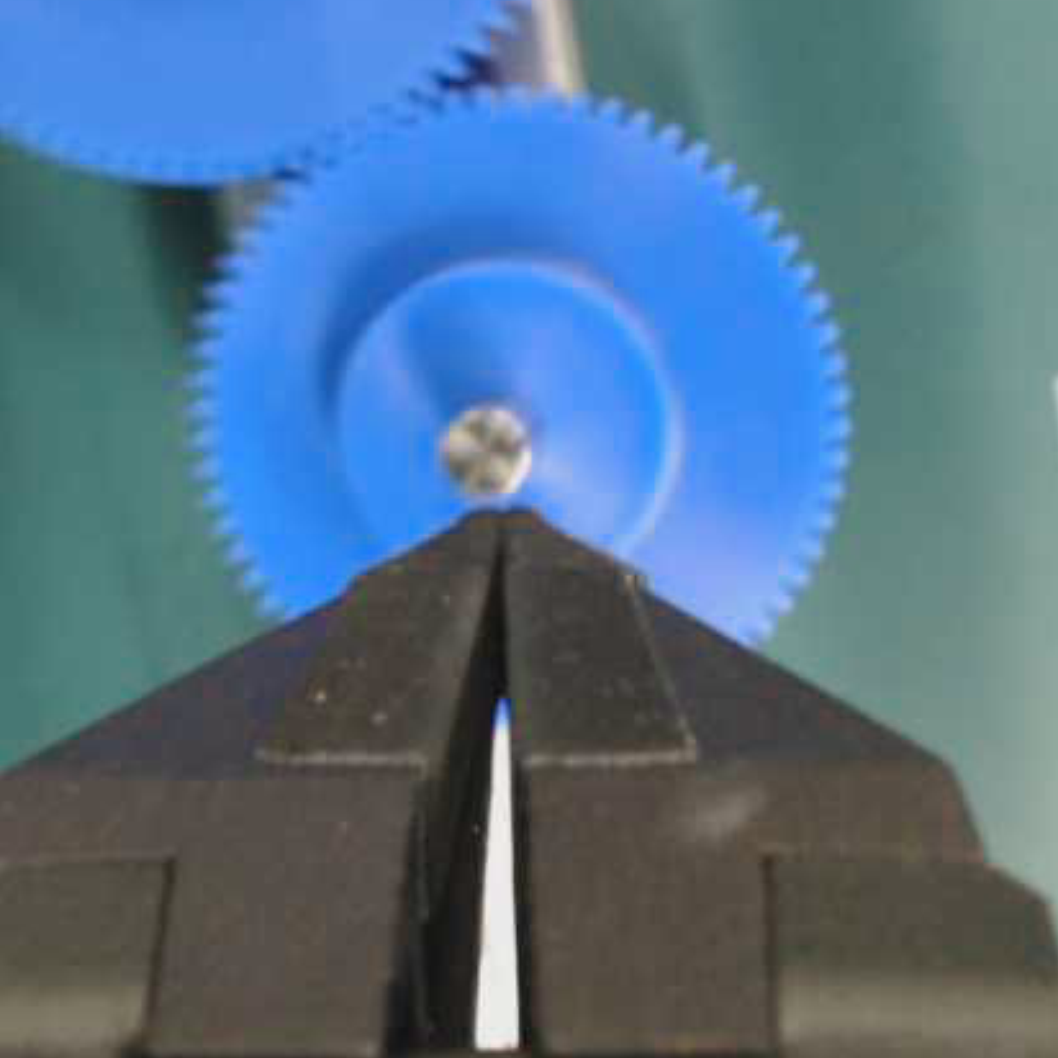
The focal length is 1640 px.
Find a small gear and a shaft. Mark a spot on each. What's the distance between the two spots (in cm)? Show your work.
Small gear: pixel (525, 373), depth ≈ 23.4 cm
Shaft: pixel (489, 450), depth ≈ 22.0 cm
Difference in the image plane ≈ 1.2 cm
Depth difference = 23.4 - 22.0 = 1.4 cm
Total distance = √(difference in the image plane² + depth difference²) = √(1.2² + 1.4²) = 1.8 cm
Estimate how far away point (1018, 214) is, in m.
0.283
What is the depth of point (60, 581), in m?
0.317
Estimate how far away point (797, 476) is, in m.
0.239
